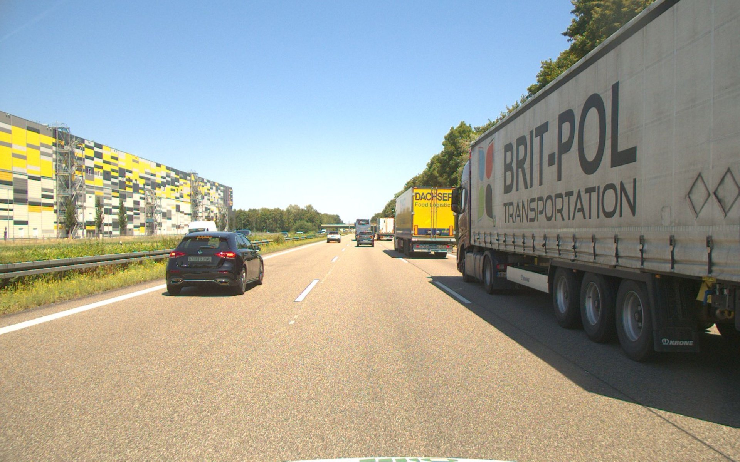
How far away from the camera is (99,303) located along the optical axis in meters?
12.8

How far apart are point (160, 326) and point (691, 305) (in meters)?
7.58

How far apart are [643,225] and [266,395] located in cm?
463

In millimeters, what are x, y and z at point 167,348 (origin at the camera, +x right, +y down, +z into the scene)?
(-2686, 1487, 8027)

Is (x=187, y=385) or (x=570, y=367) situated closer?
(x=187, y=385)

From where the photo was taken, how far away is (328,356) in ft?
25.1

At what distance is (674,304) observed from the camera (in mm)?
6727

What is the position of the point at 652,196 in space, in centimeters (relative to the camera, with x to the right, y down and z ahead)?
(312, -33, 702)

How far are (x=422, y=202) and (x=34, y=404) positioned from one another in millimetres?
29953

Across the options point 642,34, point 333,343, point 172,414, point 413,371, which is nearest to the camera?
point 172,414

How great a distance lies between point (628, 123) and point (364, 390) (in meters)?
4.54

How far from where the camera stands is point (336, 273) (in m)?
22.1

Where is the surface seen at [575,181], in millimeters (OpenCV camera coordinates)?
(3046, -662, 9507)

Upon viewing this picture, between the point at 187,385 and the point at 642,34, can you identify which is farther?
the point at 642,34

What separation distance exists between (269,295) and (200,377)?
8.32m

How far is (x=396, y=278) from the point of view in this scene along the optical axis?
20.2 meters

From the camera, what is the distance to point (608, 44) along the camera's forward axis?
8.26m

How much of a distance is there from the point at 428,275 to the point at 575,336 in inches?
495

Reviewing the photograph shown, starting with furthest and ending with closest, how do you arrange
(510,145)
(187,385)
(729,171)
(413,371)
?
(510,145) → (413,371) → (187,385) → (729,171)

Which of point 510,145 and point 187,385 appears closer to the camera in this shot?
point 187,385

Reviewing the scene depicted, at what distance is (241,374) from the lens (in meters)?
6.66

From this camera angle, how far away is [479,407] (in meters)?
5.47

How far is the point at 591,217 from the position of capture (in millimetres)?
8852
